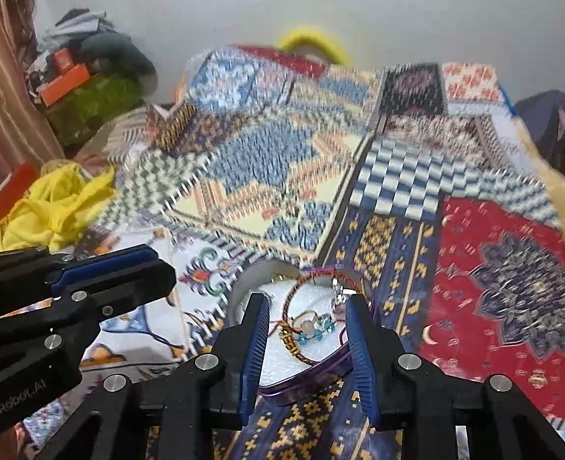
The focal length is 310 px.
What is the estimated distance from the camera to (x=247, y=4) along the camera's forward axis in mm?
1112

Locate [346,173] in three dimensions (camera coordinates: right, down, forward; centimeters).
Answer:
(6.3, -5.7, 29.8)

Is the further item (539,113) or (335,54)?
(335,54)

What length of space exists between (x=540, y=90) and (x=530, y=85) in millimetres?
64

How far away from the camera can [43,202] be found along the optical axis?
520mm

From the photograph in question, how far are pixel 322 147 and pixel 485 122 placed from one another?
355 mm

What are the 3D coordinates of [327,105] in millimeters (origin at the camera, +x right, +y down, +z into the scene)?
(79, -225, 518)

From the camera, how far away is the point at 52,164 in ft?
2.913

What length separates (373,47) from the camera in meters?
1.130

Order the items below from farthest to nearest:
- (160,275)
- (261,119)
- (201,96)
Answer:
(201,96) → (261,119) → (160,275)

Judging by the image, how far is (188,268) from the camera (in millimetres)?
264

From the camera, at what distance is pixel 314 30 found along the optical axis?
114.5 centimetres

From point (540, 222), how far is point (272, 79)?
1.712ft

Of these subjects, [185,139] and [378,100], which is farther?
[378,100]

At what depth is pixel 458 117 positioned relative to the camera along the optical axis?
47.5 cm

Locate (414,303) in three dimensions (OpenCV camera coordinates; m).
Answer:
(0.093, 0.052, 0.201)

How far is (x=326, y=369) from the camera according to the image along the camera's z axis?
0.163m

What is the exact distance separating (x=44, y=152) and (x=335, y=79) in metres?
1.703

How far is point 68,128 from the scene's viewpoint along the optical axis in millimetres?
1336

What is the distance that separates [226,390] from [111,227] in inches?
15.45

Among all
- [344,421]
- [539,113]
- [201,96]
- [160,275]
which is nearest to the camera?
[160,275]

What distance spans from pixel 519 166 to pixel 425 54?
1.040 m

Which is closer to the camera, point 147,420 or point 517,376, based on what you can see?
point 147,420
